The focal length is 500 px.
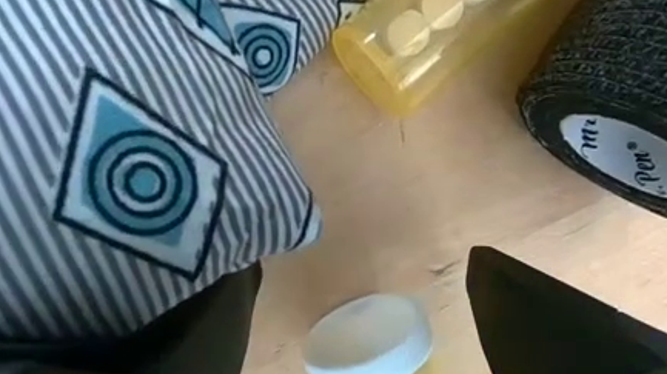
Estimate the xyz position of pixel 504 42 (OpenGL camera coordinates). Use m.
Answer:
(0.040, 0.034, -0.119)

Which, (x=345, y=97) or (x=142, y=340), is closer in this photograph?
(x=142, y=340)

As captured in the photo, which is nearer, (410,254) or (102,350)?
(102,350)

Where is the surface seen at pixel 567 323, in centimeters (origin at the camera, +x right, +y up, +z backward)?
(3.3, -2.0, -7.3)

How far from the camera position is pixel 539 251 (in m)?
0.13

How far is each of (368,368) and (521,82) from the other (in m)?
0.07

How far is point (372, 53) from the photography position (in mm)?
107

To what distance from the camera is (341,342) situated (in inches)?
4.44

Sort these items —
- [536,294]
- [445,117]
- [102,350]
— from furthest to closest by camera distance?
[445,117] → [536,294] → [102,350]

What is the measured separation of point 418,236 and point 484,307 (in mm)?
27

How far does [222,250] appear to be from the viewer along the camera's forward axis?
0.07 m

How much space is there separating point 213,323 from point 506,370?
0.173 feet

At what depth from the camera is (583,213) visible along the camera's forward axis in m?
0.13

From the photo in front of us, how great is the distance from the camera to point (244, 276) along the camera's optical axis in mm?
94

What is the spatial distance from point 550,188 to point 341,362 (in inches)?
2.70

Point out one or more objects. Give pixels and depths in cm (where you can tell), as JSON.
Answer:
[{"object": "grey patterned cloth", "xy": [13, 99]}, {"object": "white cap", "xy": [367, 370], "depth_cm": 10.7}]

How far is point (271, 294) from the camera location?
0.380 ft

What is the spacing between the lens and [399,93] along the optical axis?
110 mm
